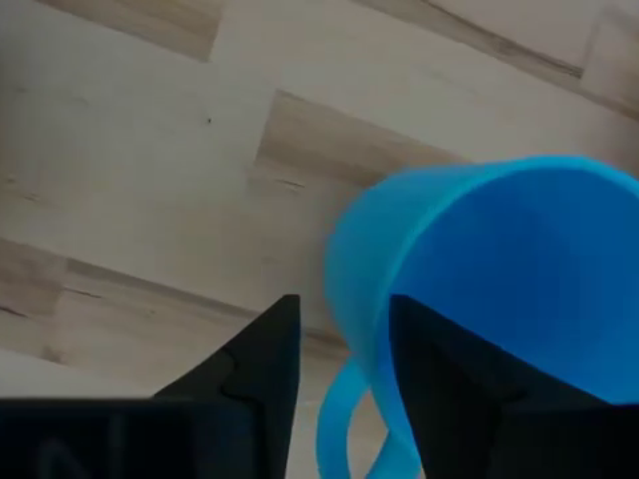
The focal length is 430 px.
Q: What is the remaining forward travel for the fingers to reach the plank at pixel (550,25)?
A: 112 millimeters
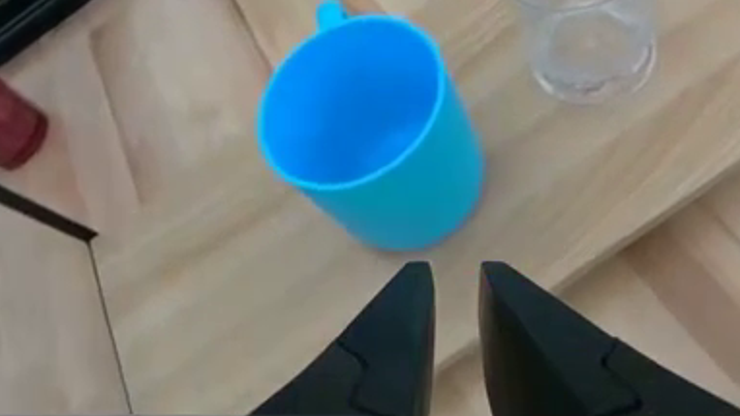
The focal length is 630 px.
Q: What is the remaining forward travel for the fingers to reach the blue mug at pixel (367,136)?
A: 236 millimeters
